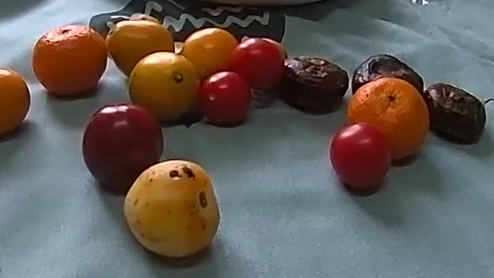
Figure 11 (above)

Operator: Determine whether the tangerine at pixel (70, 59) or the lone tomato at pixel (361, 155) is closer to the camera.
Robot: lone tomato
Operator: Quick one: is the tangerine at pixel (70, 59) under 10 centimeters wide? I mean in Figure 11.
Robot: yes
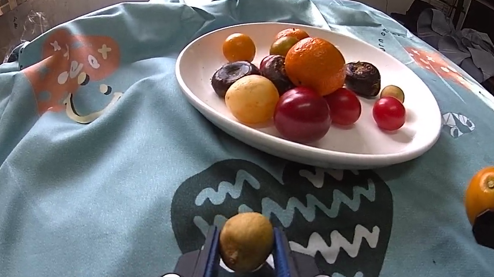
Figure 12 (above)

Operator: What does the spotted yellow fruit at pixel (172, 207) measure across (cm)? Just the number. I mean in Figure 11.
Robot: 4
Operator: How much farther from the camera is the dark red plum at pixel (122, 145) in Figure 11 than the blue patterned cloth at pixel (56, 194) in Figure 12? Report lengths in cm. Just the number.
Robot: 7
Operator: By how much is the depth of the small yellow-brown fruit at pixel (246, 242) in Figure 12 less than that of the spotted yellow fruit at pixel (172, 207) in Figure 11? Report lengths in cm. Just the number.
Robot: 8
